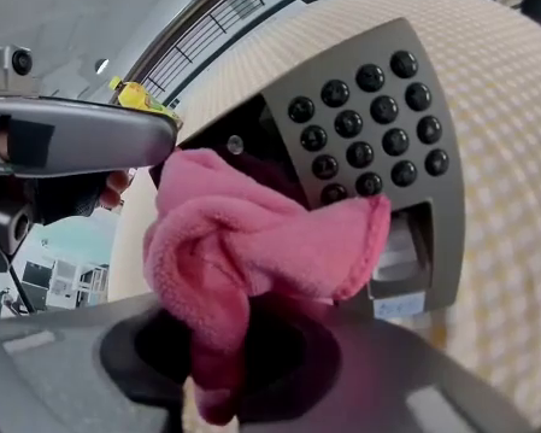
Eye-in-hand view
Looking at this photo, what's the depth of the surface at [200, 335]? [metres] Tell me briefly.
The surface at [200, 335] appears at a camera distance of 0.068 metres.
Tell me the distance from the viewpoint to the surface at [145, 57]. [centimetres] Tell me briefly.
Along the camera's viewing axis, the surface at [145, 57] is 52.6 centimetres out.
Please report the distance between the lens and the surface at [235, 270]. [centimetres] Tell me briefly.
The camera is separated from the surface at [235, 270] by 7.0 centimetres.
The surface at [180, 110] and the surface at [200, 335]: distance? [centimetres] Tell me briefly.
Straight-line distance, the surface at [180, 110] to the surface at [200, 335]: 69.7 centimetres.
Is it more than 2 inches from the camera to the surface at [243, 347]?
yes
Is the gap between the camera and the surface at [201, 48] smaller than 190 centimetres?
no
